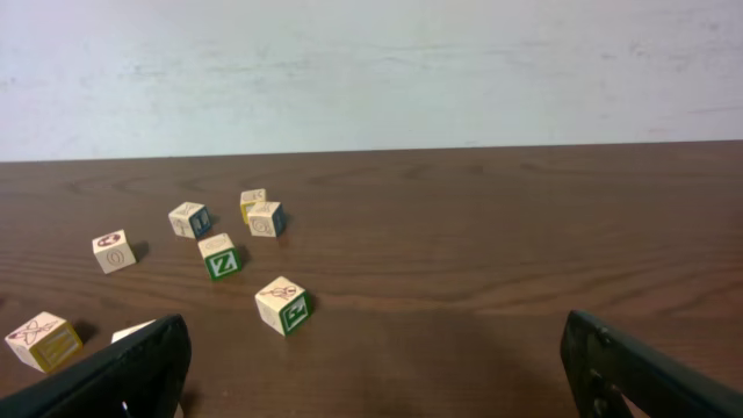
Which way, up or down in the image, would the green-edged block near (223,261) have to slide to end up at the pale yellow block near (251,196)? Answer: up
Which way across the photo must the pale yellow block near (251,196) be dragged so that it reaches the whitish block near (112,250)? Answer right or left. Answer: left
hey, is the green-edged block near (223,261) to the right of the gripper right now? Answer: No
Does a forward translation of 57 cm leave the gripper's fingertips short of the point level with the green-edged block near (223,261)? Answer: No
